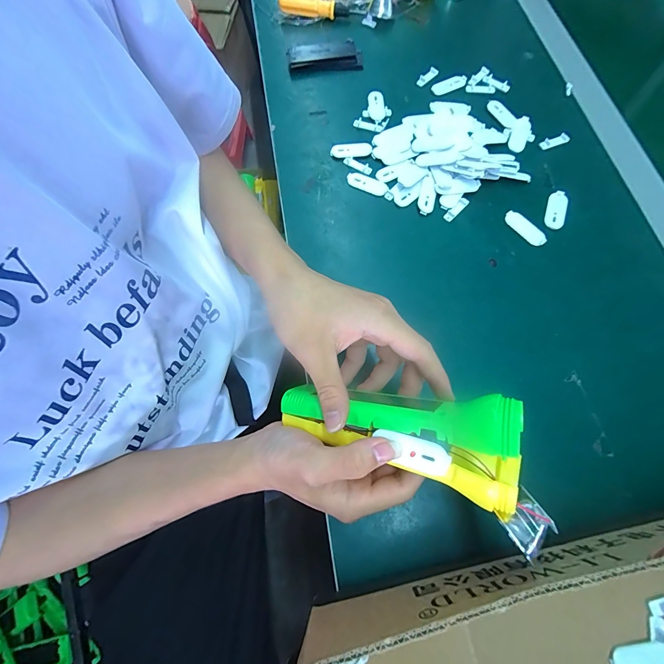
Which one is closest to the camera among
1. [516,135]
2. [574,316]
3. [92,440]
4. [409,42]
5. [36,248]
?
[36,248]

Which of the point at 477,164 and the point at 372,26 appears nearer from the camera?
the point at 477,164

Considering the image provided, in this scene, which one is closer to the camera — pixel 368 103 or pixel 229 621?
pixel 229 621

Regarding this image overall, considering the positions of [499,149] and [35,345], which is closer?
[35,345]

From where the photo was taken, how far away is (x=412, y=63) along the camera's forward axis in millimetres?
474

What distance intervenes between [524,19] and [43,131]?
67.1 centimetres

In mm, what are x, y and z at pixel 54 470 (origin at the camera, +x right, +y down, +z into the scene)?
(-205, 102, 246)

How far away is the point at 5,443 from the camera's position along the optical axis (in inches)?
8.30

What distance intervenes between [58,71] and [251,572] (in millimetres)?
478

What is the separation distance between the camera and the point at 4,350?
0.591 ft

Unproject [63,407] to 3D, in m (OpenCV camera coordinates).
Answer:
(-0.185, 0.052, 0.229)

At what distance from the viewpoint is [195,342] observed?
32.5 centimetres

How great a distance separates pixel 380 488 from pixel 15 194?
0.865 feet

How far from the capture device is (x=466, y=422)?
19.1 cm

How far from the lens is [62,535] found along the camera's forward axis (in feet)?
0.808

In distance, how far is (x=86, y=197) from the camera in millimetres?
189

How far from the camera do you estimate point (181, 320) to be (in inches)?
11.50

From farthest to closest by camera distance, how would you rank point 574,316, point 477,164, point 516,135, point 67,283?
point 516,135 → point 477,164 → point 574,316 → point 67,283

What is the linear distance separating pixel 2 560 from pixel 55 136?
0.291 m

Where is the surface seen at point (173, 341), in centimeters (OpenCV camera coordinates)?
(-14.1, 0.8, 29.7)

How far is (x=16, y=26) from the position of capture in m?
0.150

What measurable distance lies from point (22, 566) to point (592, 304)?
0.541 meters

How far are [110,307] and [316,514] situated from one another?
3.557 ft
